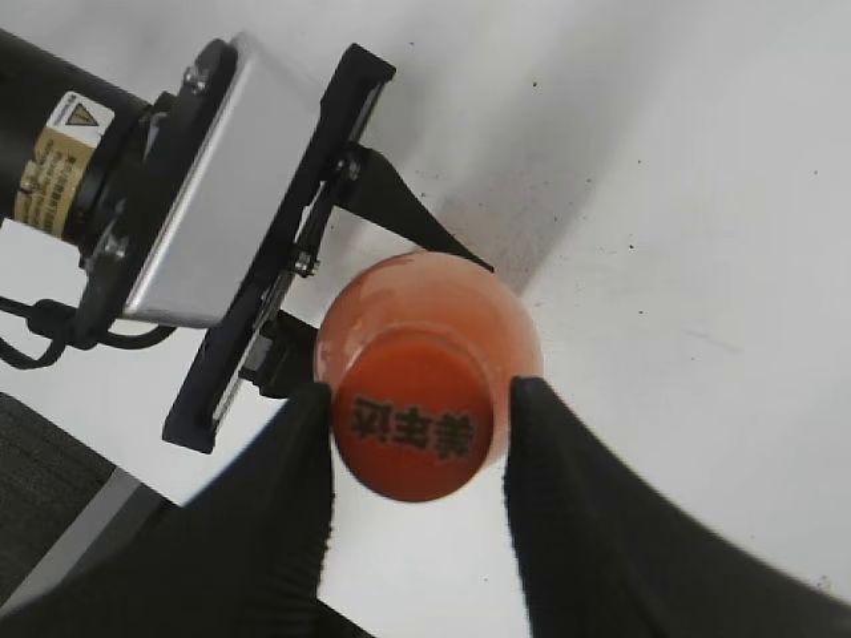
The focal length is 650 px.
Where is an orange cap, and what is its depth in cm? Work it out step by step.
Position in the image: (412, 399)
Opposite edges: (413, 327), (413, 500)
Size in the image = 500 - 327 = 173 px
True size ≈ 3.1 cm
Depth = focal length × true size / size in the image = 650 × 3.1 / 173 = 11.6 cm
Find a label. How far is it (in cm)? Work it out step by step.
Position in the image: (77, 122)
Opposite edges: (32, 227), (88, 99)
Size in the image = √((88 - 32)² + (227 - 99)²) = 140 px
True size ≈ 4.5 cm
Depth = focal length × true size / size in the image = 650 × 4.5 / 140 = 20.9 cm
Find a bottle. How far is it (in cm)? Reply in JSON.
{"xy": [423, 342], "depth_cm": 11.8}
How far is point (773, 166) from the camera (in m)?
0.332
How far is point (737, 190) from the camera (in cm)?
33.4
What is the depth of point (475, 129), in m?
0.341
